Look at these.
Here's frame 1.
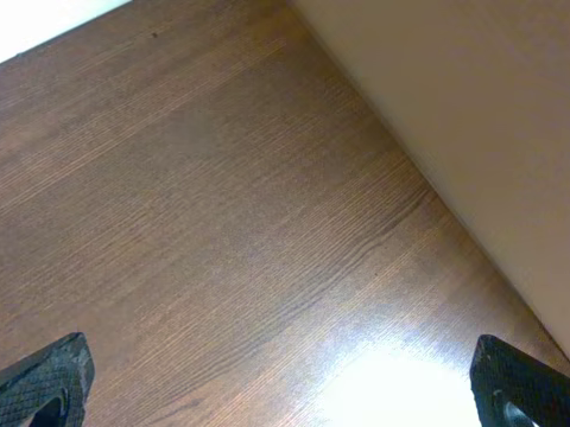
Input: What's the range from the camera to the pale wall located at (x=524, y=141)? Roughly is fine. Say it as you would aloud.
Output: Thirty-six centimetres.
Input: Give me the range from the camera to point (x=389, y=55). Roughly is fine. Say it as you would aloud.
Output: Forty-three centimetres.
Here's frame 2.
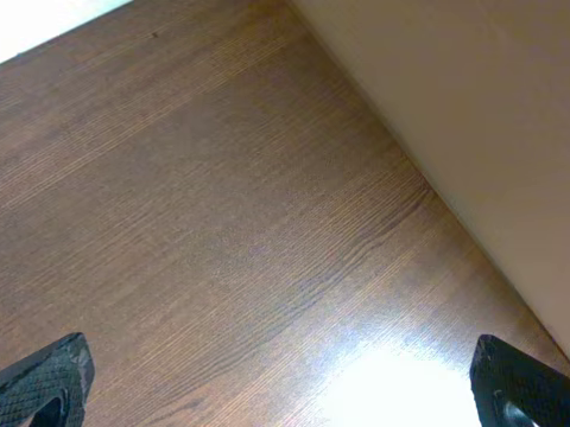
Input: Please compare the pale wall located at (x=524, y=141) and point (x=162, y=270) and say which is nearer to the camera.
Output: The pale wall located at (x=524, y=141).
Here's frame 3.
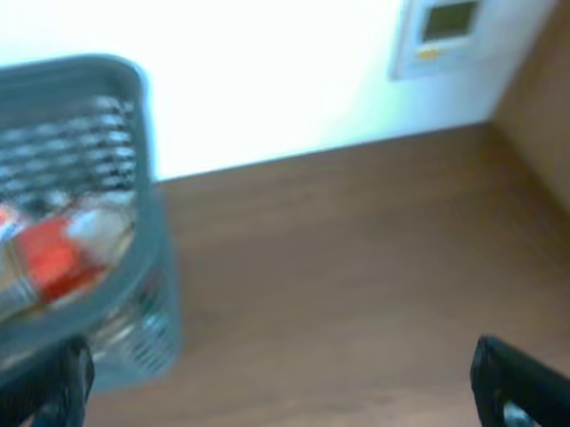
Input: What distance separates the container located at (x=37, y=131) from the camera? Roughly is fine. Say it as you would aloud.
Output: Forty-two centimetres.
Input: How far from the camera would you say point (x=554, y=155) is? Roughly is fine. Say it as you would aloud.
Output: Sixty-two centimetres.
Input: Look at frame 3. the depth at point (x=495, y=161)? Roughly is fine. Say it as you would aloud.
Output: Sixty-eight centimetres.
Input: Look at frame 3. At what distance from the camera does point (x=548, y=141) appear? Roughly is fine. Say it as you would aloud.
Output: Sixty-three centimetres.
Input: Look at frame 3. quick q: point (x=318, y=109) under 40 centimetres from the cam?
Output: No.
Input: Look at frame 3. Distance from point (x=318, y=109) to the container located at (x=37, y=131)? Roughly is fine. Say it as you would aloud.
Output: Forty centimetres.
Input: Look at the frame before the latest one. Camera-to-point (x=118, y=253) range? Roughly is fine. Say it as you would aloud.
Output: Forty-one centimetres.
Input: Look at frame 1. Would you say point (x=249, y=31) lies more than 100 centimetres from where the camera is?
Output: No.
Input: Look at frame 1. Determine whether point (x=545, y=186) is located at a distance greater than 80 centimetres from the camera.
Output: No.
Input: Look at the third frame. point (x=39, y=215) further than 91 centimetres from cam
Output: No.
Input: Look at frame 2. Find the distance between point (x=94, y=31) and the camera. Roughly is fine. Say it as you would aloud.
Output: Forty-five centimetres.
